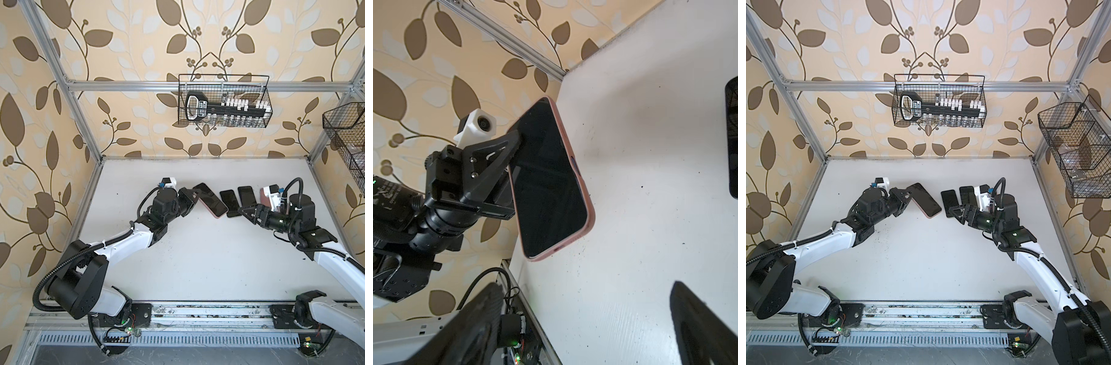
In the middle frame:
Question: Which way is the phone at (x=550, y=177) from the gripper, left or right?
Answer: Left.

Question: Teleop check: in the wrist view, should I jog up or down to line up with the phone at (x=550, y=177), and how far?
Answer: Up 0.6 cm.

